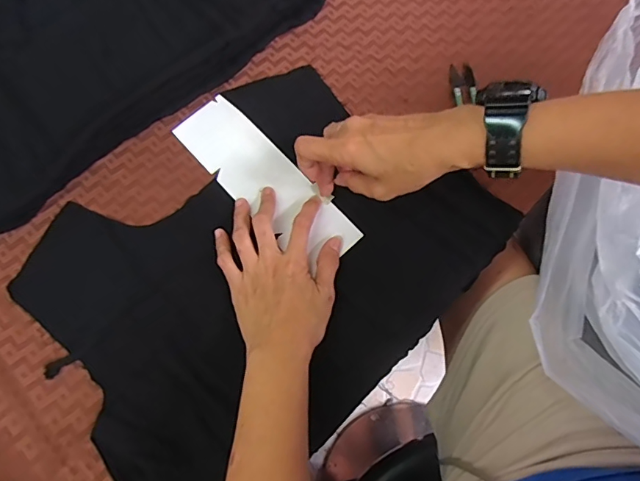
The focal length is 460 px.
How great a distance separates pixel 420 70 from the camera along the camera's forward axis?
523 millimetres

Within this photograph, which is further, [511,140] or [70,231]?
[70,231]

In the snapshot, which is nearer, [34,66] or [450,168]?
[450,168]

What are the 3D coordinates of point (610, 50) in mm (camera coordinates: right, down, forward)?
(249, -163, 393)

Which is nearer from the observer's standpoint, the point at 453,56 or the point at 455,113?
the point at 455,113

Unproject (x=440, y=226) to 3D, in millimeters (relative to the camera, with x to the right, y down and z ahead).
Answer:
(120, -14, 458)

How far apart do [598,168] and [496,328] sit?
0.921ft

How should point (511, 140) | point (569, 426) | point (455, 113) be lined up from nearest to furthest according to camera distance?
point (511, 140), point (455, 113), point (569, 426)

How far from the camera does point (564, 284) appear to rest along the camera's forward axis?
0.43 metres

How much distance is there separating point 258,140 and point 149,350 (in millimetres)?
238

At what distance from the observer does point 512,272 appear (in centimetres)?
54.2

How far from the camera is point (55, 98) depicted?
0.51 metres

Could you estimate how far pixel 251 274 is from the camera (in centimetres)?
42.8

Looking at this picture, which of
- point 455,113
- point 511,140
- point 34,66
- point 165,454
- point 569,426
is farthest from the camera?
point 34,66

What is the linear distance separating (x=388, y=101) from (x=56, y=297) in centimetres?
39.7

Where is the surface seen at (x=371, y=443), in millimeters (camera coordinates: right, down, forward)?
(118, 467, 1056)

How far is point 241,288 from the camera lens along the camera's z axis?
427mm

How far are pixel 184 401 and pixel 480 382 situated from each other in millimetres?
330

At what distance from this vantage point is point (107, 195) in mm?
482

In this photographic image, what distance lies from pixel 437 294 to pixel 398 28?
0.32 m

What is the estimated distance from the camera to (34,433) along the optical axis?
40.5cm

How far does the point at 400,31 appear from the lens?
54.2 centimetres

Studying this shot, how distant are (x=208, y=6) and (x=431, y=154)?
0.34 metres
